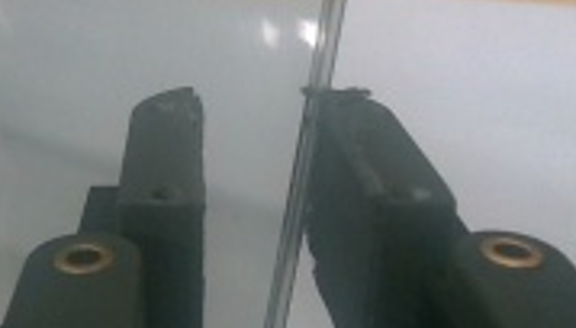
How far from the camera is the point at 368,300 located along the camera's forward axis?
82 millimetres

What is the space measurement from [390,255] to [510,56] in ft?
0.487

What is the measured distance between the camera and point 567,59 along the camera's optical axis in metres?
0.205

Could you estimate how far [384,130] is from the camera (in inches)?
3.70

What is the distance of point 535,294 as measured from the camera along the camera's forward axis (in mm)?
70

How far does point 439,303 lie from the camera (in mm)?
80

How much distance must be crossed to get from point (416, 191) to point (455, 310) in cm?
1.3

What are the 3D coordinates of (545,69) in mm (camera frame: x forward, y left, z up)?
(205, -71, 27)

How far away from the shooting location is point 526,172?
0.601 feet

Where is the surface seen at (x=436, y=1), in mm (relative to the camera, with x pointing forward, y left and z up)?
(238, -48, 54)

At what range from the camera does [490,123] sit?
0.646 ft

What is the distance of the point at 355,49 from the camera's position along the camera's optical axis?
9.21 inches

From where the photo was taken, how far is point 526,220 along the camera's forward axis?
174mm

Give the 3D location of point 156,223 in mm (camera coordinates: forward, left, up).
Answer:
(74, 14, -6)
